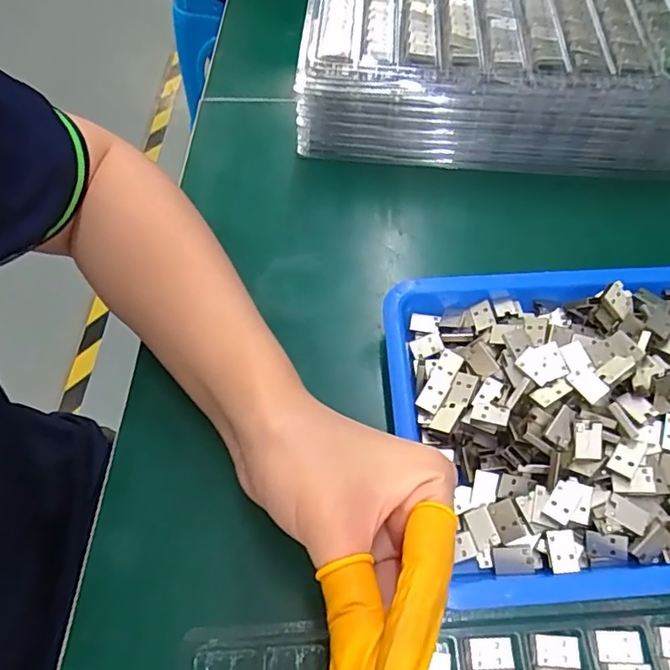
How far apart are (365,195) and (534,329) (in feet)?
0.593

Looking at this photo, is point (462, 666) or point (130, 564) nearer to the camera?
point (462, 666)

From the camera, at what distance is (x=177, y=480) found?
29.1 cm

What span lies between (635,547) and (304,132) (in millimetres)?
329

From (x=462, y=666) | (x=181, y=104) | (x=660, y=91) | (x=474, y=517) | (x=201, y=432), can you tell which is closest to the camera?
(x=462, y=666)

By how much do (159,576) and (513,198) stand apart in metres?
0.337

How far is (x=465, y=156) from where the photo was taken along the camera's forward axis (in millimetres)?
387

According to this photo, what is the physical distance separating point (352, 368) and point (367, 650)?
171 mm

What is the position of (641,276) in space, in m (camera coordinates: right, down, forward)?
(0.182, -0.035, 0.307)

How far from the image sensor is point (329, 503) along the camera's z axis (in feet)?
0.614

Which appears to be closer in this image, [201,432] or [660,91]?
[201,432]

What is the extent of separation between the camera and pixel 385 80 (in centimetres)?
34.9

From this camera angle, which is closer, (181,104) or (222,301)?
(222,301)

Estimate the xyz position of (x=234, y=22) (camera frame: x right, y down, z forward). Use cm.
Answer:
(-9.4, -29.6, 52.0)

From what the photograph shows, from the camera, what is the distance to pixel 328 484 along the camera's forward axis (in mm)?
192

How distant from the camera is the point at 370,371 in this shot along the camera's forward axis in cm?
31.2

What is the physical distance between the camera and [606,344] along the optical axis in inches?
10.44

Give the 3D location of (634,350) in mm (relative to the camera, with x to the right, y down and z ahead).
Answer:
(153, 8, 264)

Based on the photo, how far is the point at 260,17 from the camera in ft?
1.736

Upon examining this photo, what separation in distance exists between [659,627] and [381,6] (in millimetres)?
414

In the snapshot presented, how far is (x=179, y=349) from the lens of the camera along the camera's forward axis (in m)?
0.259

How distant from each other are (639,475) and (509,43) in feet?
0.926

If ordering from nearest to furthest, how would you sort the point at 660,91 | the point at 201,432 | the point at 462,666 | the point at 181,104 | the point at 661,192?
the point at 462,666, the point at 201,432, the point at 660,91, the point at 661,192, the point at 181,104
